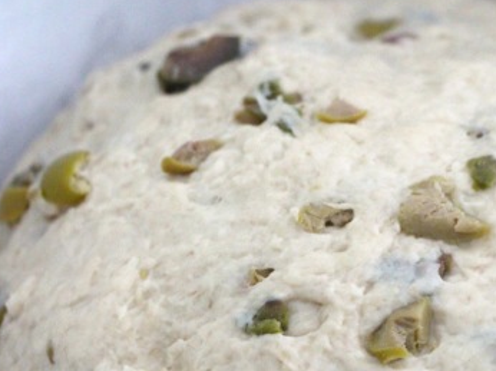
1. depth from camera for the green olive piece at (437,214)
Around 27.9 cm.
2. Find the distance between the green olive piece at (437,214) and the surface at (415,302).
I get 1.8 cm.
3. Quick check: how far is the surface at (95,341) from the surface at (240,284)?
About 2.9 cm.
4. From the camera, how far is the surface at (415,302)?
Approximately 27.3 cm.
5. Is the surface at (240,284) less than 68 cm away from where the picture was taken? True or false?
True.
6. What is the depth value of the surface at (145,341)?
Estimated at 28.4 cm.
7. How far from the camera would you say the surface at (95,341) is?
Close to 28.3 cm.
